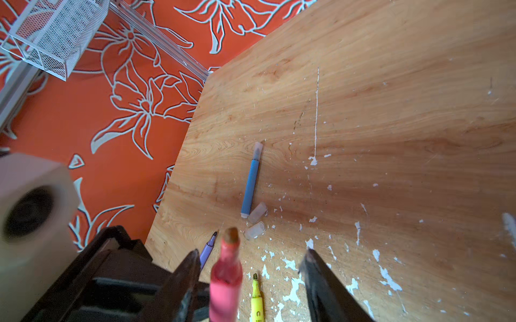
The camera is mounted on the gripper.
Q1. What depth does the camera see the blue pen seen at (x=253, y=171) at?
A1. 33.7 cm

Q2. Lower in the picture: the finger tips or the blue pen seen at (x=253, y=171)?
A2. the finger tips

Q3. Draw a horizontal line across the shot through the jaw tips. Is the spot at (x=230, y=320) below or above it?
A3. below

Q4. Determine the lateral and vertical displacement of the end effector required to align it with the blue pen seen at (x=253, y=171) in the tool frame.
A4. 0.6 cm to the right and 8.9 cm down

